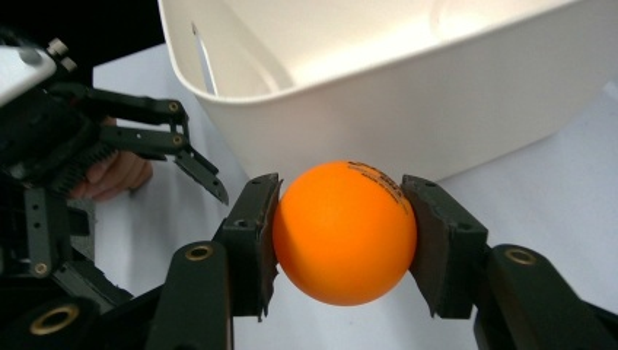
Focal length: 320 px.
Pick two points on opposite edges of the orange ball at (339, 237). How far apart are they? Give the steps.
Actual span ≈ 3.3 cm
Endpoints: (295, 282), (394, 183)
Span in pixels = √((394 - 295)² + (282 - 183)²) = 140 px
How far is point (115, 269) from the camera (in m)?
0.246
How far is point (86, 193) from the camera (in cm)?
21.2
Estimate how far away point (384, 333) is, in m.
0.201
